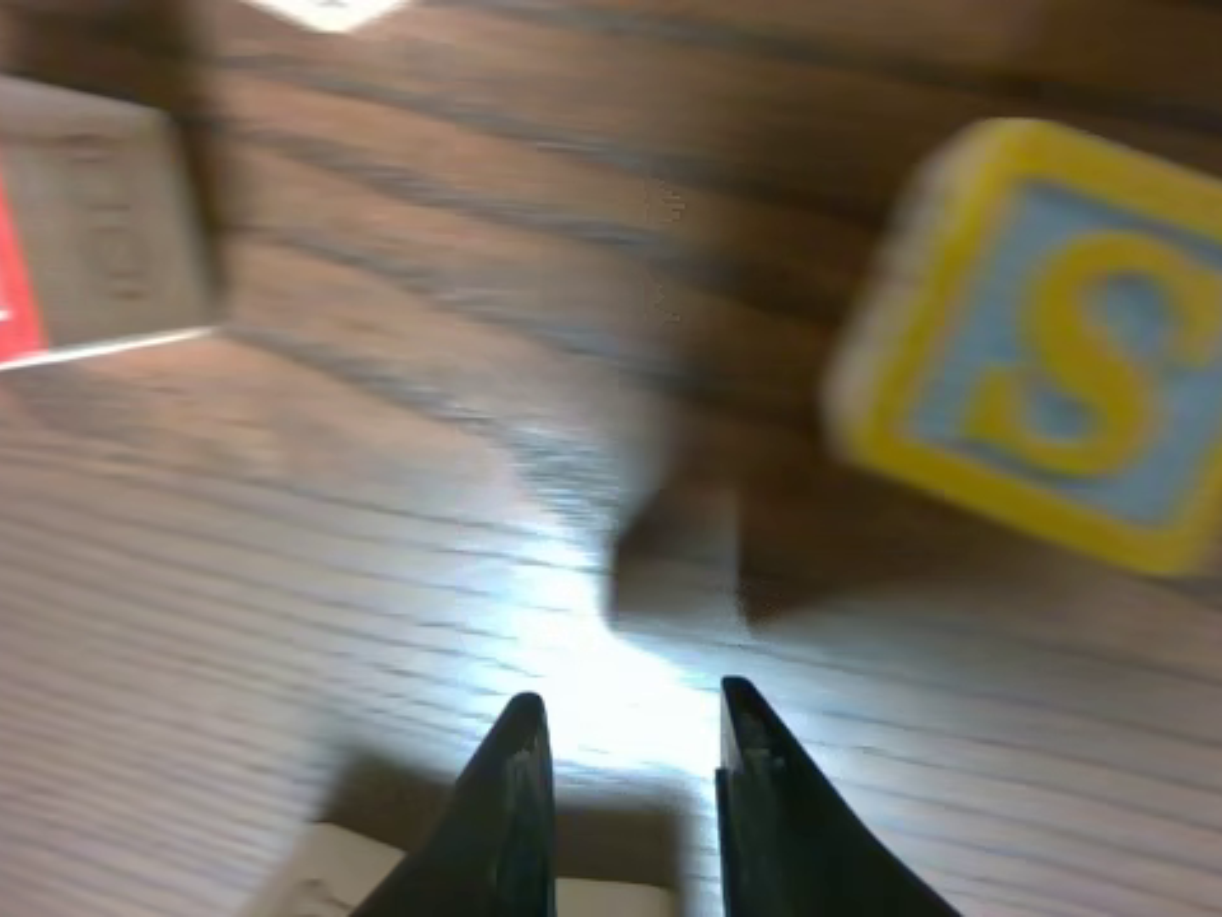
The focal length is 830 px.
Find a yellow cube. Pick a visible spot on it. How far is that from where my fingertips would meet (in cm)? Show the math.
Where the fingertips would meet: at (608, 758), depth ≈ 9.5 cm
Yellow cube: at (1108, 314), depth ≈ 6.5 cm
Ahead = object depth − fingertip depth = 6.5 − 9.5 = -3.0 cm
Right of the fingertips ≈ 4.0 cm
Down from the fingertips ≈ -4.6 cm
Distance = √(ahead² + right² + down²) = √((-3.0)² + 4.0² + (-4.6)²) = 6.8 cm
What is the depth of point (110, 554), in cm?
13.0
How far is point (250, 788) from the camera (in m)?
0.135
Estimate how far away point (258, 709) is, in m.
0.131
